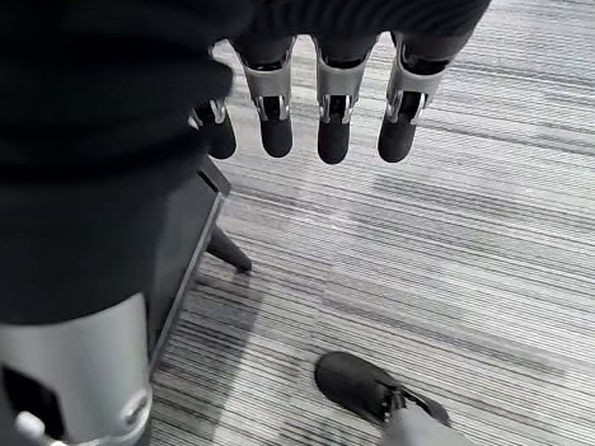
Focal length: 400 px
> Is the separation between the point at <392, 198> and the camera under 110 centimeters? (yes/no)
yes
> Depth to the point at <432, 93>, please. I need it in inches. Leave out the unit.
5.5
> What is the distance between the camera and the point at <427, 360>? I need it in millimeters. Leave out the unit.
527
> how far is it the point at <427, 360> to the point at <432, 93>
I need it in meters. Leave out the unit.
0.469
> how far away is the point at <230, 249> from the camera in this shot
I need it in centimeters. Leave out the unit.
55.0
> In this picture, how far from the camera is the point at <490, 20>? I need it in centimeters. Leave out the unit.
70.9
